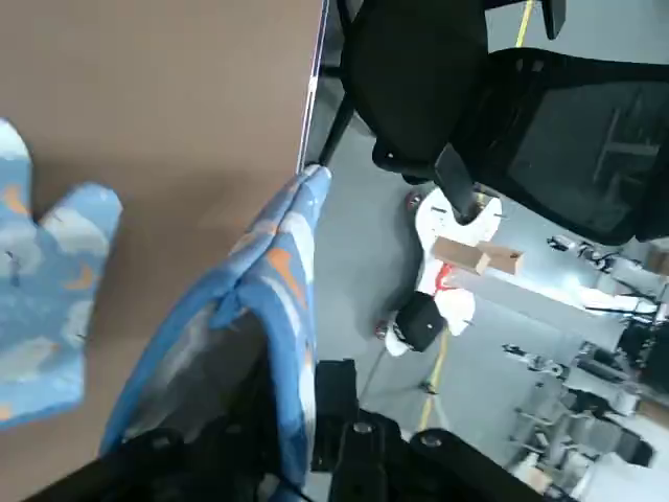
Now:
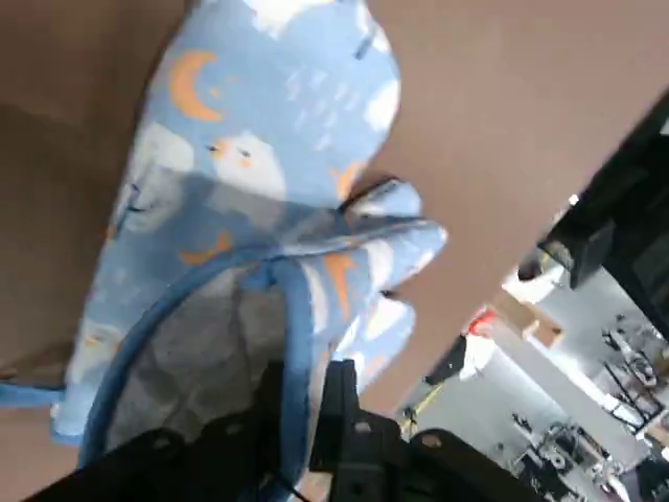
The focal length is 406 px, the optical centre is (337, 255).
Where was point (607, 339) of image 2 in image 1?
[553, 244]
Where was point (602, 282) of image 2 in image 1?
hidden
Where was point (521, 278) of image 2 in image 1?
[463, 223]
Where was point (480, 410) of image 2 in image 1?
[496, 358]
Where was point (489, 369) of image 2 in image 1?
[478, 317]
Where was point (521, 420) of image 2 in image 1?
[511, 348]
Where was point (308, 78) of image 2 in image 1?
out of view
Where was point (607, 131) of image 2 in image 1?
[286, 84]
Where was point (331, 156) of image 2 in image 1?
out of view
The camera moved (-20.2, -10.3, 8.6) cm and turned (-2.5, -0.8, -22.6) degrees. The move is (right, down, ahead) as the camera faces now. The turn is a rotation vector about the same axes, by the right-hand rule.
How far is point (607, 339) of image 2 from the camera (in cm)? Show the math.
Same point in image 1: (553, 244)
Lens distortion: small
With the camera's turn undone = (553, 244) rotated by (2.5, 0.8, 22.6) degrees = (551, 312)
Disparity in x = 551 - 607 = -56 px
Pixels from centre = 551 - 337 = 214 px
Depth = (focal length × move right - pixels from centre × move ahead) / disparity = (406 × (-20.2) - 214 × 8.6) / (-56) = (-8201.2 - 1840.4) / (-56) = -10041.6 / (-56) = 179.3 cm
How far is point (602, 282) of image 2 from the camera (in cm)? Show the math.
Same point in image 1: hidden, so can't triangulate
Estimated depth ≈ 283.8 cm
